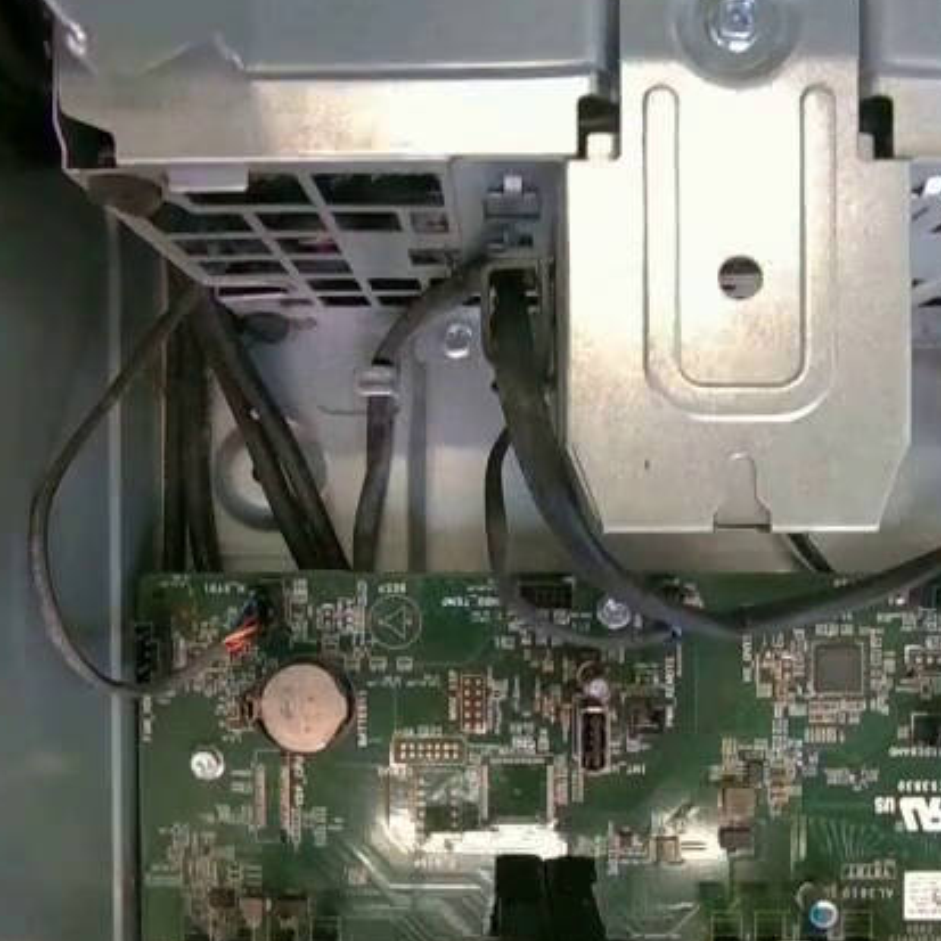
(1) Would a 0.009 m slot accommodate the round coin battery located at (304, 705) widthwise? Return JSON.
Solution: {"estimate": false}
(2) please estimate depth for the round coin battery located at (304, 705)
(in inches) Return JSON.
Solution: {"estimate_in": 8.0}
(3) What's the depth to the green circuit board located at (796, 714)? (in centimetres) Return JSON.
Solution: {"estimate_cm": 20.8}
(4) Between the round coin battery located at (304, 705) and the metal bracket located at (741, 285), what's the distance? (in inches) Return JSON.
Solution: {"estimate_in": 5.1}
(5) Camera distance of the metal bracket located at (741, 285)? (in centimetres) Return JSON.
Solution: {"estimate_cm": 12.7}
